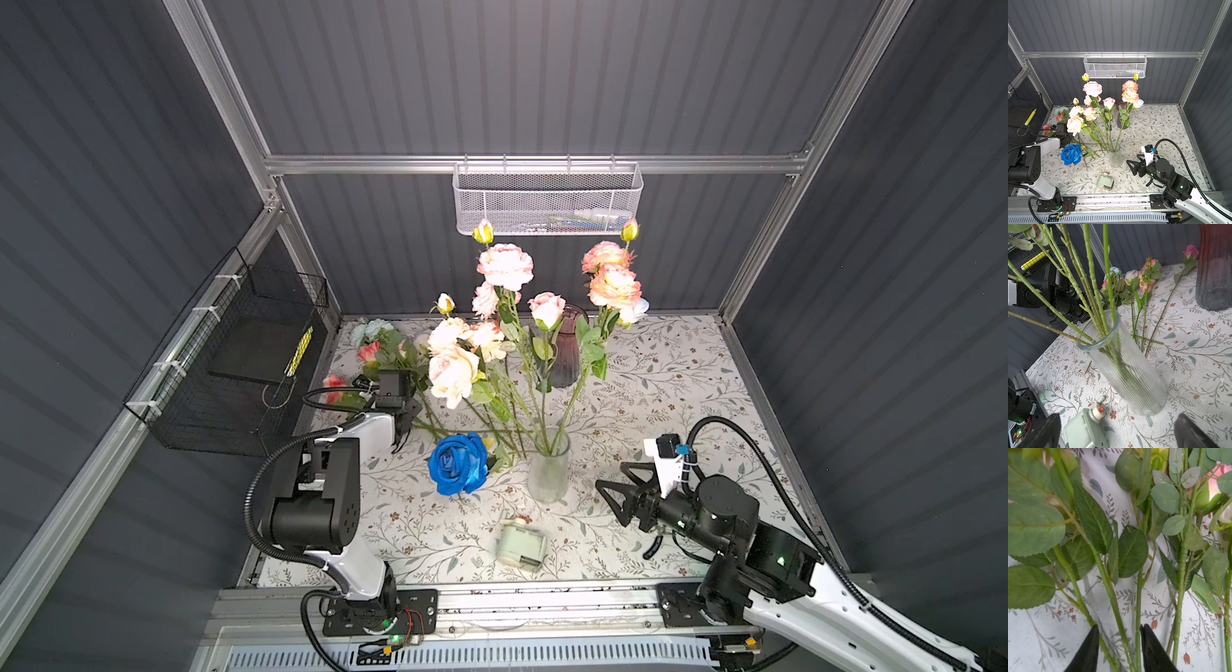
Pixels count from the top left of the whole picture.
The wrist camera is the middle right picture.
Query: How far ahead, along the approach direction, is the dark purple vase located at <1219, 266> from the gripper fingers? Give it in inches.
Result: Around 9.9 inches to go.
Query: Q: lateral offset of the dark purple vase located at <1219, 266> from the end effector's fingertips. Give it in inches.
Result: Close to 8.3 inches right.
